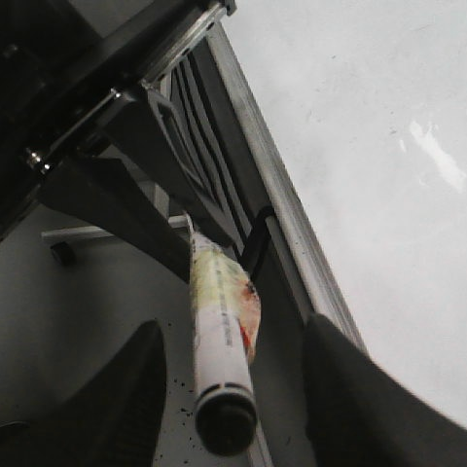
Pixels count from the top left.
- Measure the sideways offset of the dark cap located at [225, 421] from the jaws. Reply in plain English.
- My estimate is 0.3 cm left.
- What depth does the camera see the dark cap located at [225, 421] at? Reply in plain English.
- Somewhere near 9.9 cm.
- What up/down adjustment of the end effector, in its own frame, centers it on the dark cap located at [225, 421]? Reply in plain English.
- Go 0.2 cm down.
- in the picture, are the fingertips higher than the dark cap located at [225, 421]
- Yes.
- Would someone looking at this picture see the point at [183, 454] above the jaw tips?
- No.
